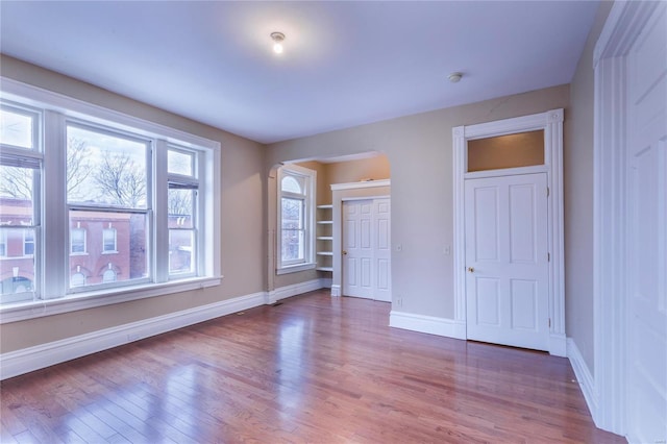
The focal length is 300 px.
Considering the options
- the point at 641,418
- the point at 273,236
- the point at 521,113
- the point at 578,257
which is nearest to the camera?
the point at 641,418

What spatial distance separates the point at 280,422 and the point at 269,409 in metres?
0.20

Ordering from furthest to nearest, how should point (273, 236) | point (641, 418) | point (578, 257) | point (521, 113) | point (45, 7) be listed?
1. point (273, 236)
2. point (521, 113)
3. point (578, 257)
4. point (45, 7)
5. point (641, 418)

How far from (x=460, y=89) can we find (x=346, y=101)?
4.23 ft

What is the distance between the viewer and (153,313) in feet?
12.8

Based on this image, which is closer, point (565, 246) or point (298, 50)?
point (298, 50)

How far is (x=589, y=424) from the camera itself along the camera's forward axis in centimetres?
208

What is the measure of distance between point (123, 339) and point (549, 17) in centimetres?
513

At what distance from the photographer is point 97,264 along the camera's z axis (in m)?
3.51

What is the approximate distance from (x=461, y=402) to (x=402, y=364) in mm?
751

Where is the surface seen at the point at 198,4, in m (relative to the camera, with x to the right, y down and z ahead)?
(-0.93, -1.50, 2.11)

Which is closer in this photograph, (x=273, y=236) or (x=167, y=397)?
(x=167, y=397)

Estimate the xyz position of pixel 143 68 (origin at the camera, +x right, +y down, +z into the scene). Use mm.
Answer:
(-1840, -1487, 2949)

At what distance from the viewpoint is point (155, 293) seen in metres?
3.92

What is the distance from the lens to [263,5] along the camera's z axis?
211 cm

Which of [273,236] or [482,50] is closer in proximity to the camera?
[482,50]

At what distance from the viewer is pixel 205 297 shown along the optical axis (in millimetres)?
4555

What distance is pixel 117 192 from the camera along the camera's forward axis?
3682 mm

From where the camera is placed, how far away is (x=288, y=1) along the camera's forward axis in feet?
6.79

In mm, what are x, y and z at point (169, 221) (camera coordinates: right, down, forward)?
(-2299, -7, 4270)

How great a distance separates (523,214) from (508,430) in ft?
7.54

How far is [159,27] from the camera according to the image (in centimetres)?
235

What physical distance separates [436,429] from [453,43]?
294 centimetres
